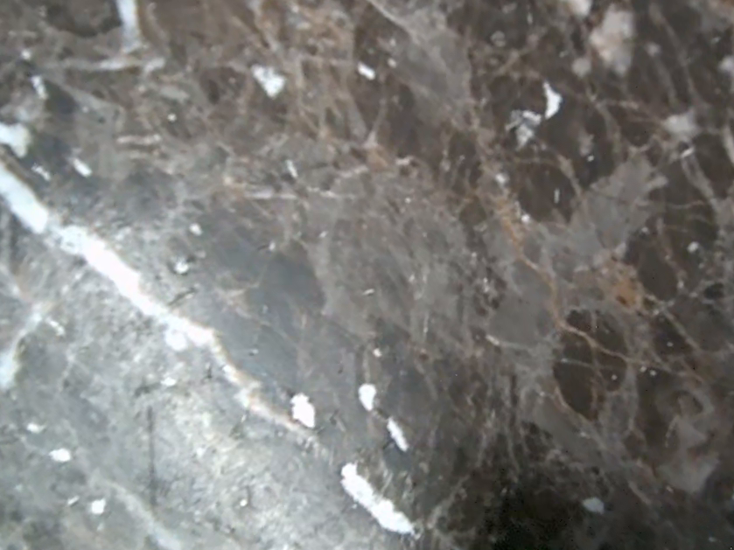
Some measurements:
point (366, 307) camera range: 12cm.
point (407, 51) camera range: 11cm.
point (421, 319) camera range: 12cm.
point (704, 386) camera range: 11cm.
point (49, 213) camera range: 13cm.
point (345, 253) camera range: 12cm.
point (554, 154) distance to camera: 11cm.
